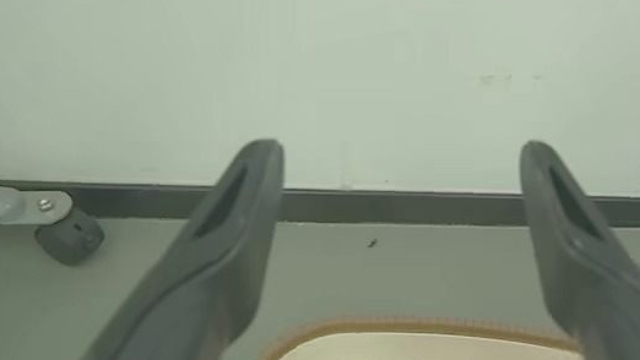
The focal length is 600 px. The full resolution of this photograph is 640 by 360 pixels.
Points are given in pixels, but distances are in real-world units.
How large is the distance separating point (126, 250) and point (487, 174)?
409 mm

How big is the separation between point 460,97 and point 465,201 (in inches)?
5.74

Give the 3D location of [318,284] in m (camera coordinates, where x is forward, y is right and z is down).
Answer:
(0.650, 0.001, 0.112)

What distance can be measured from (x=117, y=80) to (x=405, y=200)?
329 millimetres

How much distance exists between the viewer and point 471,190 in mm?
669

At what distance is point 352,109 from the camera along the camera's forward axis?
23.74 inches

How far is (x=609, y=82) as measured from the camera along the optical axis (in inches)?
21.93

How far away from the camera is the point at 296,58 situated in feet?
1.862

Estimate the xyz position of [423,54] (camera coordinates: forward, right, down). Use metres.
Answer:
(0.554, 0.100, -0.120)

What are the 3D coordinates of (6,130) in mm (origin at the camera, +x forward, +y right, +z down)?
(656, -323, -53)

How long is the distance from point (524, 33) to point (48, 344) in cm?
54.3

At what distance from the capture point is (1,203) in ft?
2.150

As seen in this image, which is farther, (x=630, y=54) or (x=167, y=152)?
(x=167, y=152)

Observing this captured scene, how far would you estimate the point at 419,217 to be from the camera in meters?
0.695

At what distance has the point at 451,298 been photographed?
631 mm

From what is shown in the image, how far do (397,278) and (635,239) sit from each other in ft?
0.961

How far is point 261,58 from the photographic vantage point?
571mm

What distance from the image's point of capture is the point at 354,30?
54.2cm

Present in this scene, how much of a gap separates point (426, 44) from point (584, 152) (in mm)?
224
